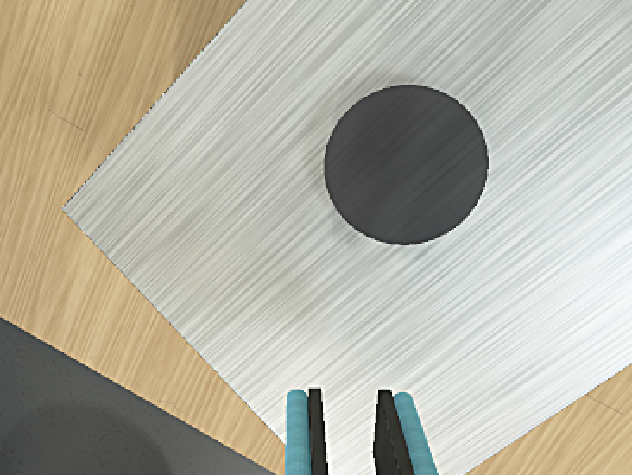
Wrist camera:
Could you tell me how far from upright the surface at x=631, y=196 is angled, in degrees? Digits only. 90
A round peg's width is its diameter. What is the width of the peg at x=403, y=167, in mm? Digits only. 34
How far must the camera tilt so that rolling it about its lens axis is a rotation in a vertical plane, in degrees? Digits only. 76
